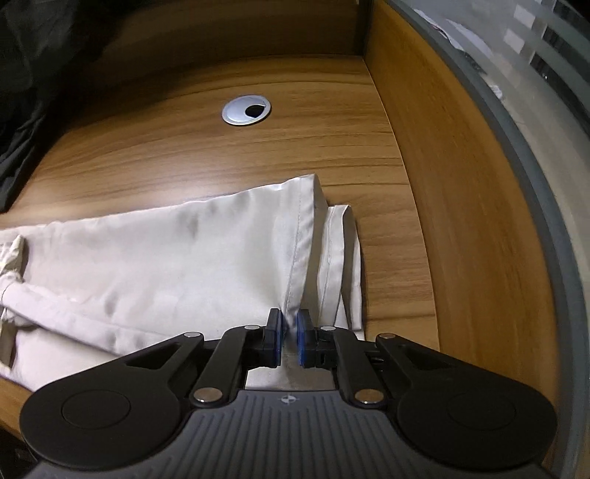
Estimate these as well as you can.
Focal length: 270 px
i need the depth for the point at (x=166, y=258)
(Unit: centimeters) 22.9
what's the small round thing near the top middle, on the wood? a googly eye
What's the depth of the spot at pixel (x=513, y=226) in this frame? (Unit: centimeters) 11.2
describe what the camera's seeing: A black gripper is over a folded white cloth on a wood-grain surface, with a googly eye lying beyond the cloth and dark fabric at the top left.
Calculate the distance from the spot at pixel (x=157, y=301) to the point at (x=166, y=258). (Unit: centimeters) 3.9
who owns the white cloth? Can't tell who owns it from a photo.
